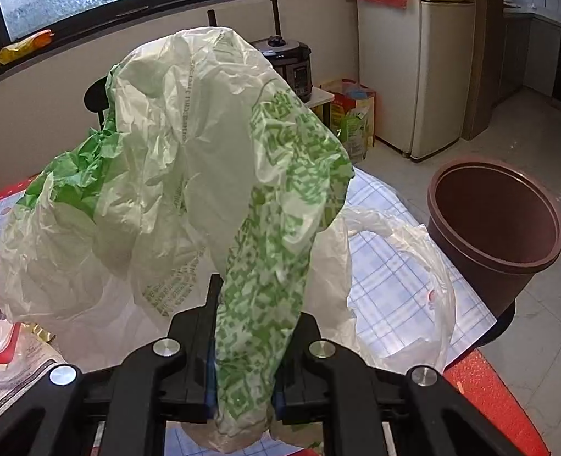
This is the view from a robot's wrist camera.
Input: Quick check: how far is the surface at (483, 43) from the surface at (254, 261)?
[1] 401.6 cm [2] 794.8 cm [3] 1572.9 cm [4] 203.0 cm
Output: [4]
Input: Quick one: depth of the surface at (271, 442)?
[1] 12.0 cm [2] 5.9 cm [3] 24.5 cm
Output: [3]
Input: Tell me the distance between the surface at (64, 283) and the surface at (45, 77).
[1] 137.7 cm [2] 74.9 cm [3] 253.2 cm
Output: [1]
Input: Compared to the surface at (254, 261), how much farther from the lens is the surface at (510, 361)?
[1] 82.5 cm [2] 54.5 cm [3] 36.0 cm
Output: [1]
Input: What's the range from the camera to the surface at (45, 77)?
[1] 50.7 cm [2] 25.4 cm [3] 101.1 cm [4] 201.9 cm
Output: [3]
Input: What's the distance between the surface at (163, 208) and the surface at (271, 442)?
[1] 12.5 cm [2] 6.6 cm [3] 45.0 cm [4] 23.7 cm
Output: [4]
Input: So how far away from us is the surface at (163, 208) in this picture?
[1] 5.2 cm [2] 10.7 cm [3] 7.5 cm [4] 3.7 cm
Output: [2]
